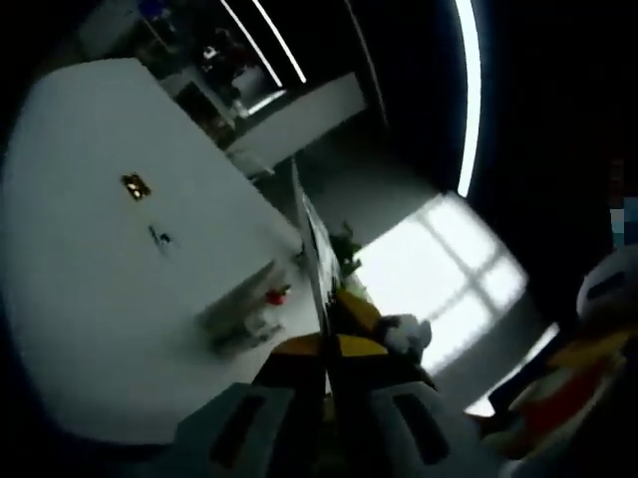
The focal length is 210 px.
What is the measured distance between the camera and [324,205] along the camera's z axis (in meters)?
3.19

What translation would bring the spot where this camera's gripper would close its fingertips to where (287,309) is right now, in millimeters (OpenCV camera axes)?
(-115, 178, 527)

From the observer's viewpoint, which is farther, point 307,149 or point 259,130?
point 307,149

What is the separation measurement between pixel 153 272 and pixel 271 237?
0.73m

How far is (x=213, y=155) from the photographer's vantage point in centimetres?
85.4

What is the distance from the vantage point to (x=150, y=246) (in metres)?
0.27

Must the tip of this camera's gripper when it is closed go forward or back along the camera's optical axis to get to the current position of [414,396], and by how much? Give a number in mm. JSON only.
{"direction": "back", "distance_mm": 75}

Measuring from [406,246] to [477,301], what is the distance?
1.15 metres

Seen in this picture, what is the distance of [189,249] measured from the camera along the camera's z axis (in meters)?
0.38

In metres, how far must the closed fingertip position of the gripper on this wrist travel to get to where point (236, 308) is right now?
0.22

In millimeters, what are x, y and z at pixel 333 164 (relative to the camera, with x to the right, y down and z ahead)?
(161, -1260, 3489)

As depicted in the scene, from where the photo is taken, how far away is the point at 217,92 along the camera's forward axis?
2605mm

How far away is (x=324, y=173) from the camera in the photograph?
345.3cm

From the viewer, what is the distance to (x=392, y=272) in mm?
2448

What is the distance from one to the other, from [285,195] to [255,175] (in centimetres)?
207.5

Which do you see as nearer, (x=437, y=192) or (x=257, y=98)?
(x=437, y=192)

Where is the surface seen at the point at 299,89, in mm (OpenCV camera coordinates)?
(-366, -2233, 2592)

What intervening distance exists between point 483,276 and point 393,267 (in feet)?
3.88

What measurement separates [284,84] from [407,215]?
4.26m

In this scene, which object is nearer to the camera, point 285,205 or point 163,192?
point 163,192

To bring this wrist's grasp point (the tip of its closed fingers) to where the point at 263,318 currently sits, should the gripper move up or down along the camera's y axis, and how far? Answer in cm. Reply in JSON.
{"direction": "down", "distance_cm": 5.9}

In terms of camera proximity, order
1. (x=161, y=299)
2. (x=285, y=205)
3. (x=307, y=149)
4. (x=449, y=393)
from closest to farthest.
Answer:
(x=161, y=299) < (x=449, y=393) < (x=285, y=205) < (x=307, y=149)

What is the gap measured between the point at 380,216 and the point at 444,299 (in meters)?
1.38

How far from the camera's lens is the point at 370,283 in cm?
248.3

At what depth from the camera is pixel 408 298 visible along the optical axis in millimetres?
2242

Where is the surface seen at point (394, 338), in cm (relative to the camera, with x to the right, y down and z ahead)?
(8.6, 12.3, 23.0)

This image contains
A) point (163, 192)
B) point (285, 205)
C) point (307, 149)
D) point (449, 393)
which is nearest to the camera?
point (163, 192)
